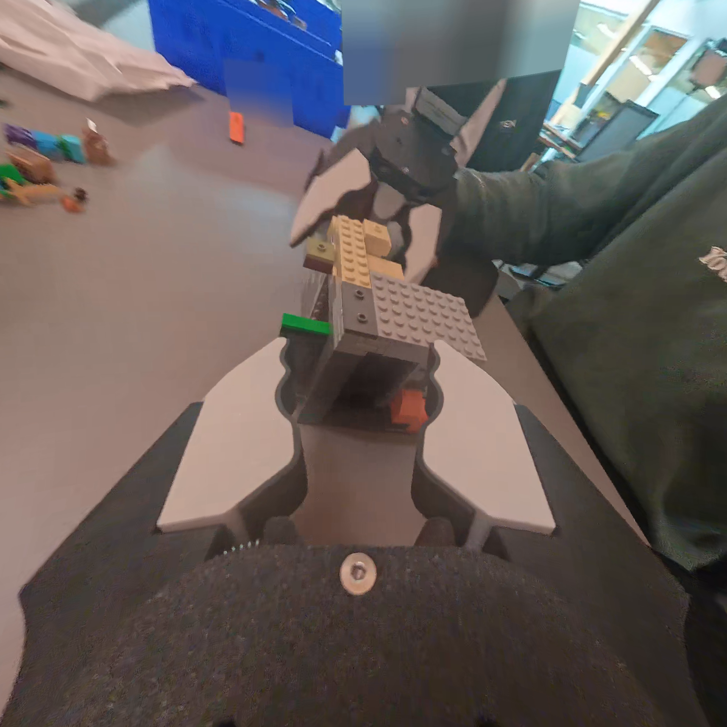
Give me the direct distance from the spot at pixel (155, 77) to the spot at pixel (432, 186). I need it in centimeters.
38.7 cm.
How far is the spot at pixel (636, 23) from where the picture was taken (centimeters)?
368.4 cm.
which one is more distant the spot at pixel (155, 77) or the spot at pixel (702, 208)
The spot at pixel (155, 77).
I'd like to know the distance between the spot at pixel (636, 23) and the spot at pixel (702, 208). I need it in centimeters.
601.6 cm.
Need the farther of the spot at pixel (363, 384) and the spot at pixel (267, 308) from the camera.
The spot at pixel (267, 308).
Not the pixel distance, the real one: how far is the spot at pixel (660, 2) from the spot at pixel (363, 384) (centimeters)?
674.7 cm.
